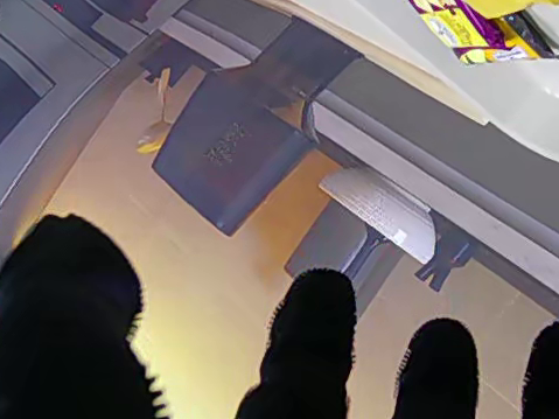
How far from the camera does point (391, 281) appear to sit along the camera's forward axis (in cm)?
57.4

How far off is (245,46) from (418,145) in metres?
0.284

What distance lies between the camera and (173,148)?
0.797m

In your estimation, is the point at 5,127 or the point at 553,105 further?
the point at 5,127

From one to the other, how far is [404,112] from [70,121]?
1.651ft

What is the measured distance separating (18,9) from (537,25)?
97.2cm

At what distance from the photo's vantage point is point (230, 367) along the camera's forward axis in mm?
653

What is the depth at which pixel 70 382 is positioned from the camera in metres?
0.066

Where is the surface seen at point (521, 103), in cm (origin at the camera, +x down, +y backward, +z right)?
(-7.5, -42.5, 16.9)

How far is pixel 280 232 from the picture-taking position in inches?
26.17

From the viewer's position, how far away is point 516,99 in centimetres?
42.4

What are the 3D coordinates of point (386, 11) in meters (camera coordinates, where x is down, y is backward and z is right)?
(-0.121, -0.385, 0.066)

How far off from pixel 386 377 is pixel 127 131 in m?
0.481

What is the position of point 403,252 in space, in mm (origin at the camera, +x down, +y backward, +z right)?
(40, -578, 115)

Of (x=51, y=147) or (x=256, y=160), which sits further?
(x=51, y=147)

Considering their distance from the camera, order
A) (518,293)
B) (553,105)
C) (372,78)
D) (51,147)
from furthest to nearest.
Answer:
(51,147)
(372,78)
(518,293)
(553,105)

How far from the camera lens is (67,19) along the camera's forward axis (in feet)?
3.357

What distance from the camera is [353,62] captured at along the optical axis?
0.688 metres

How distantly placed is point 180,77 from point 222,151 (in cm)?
14.3

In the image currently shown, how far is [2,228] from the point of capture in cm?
93.5

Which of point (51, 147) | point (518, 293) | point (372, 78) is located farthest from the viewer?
point (51, 147)

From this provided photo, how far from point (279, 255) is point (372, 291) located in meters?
0.116

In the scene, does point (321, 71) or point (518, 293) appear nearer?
point (518, 293)
